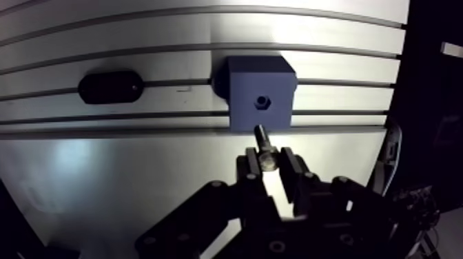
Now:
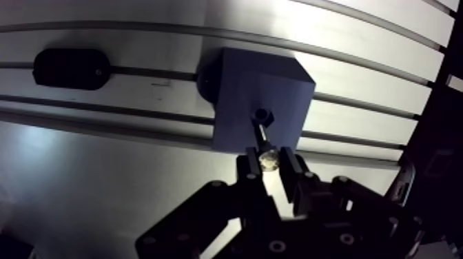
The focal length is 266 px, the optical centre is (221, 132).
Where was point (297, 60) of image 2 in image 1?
[283, 57]
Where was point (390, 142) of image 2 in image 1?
[373, 109]
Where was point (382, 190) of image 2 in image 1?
[374, 152]
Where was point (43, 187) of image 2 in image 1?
[89, 191]
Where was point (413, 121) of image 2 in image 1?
[390, 89]
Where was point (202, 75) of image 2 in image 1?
[215, 79]
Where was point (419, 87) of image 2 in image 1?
[389, 61]
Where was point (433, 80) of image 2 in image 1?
[400, 53]
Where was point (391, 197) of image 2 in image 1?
[384, 157]
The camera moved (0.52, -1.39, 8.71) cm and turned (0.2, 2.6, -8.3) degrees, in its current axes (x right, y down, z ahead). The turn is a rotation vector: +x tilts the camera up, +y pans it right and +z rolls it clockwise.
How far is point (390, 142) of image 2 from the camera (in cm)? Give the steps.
Match in image 1: (373, 109)
Lens distortion: too large to triangulate
Depth by eye ~ 30.8 cm
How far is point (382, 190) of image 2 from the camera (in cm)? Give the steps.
Match in image 1: (374, 152)
Lens distortion: too large to triangulate
Depth by eye ~ 33.8 cm
